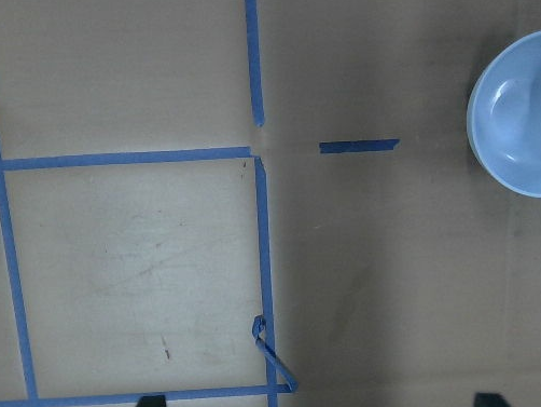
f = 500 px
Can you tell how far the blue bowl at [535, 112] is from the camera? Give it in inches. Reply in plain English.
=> About 18 inches from the camera.
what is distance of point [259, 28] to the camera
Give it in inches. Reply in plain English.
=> It's about 18 inches away.
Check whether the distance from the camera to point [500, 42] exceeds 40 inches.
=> no
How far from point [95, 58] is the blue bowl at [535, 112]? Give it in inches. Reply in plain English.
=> Best guess: 16 inches.
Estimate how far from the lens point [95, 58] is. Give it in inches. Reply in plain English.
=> Somewhere near 18 inches.
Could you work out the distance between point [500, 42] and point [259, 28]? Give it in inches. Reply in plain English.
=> That's roughly 9 inches.
